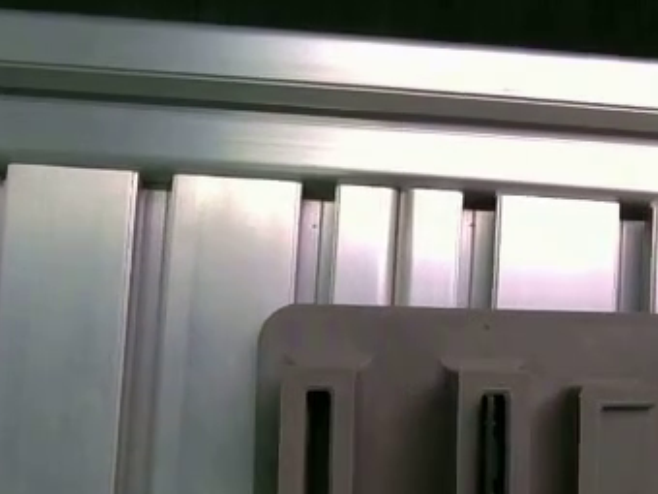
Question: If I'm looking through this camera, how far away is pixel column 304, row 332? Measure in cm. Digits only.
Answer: 18.0

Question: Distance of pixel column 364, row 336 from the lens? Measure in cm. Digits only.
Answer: 17.9

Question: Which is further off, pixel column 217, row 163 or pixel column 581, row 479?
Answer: pixel column 217, row 163

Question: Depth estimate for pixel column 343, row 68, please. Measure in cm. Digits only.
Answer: 19.3

